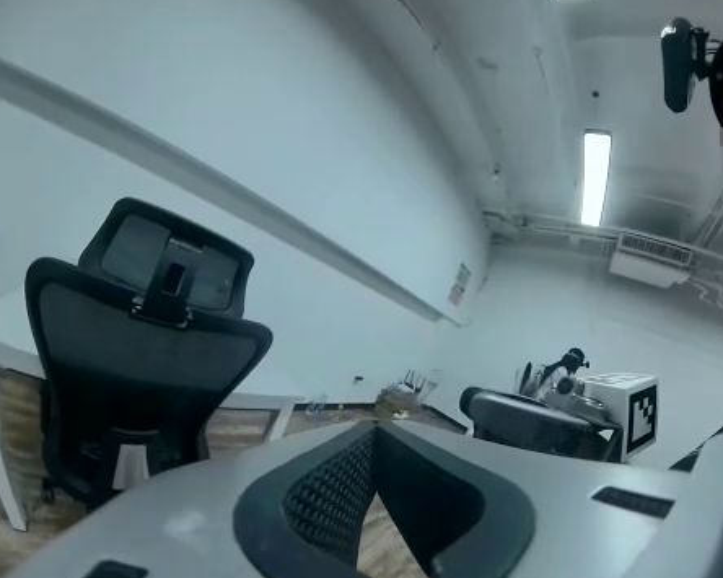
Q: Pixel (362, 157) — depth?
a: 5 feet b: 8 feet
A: a
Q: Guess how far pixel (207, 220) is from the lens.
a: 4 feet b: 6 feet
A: a
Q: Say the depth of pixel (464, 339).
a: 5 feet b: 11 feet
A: b
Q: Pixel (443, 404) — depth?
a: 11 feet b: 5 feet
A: a
